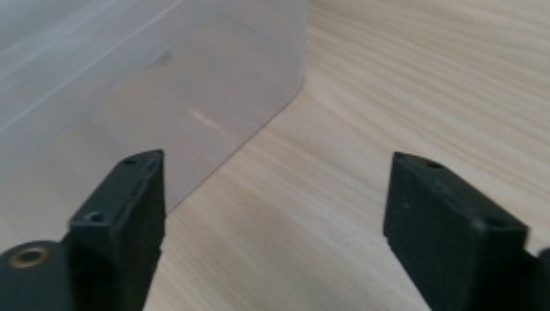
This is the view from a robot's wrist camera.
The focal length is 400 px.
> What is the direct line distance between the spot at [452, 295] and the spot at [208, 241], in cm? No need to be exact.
It comes to 12 centimetres.
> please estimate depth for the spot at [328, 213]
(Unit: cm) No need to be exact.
Around 19 centimetres.
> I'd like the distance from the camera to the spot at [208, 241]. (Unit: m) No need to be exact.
It's about 0.18 metres away.
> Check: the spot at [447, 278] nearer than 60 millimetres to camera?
no
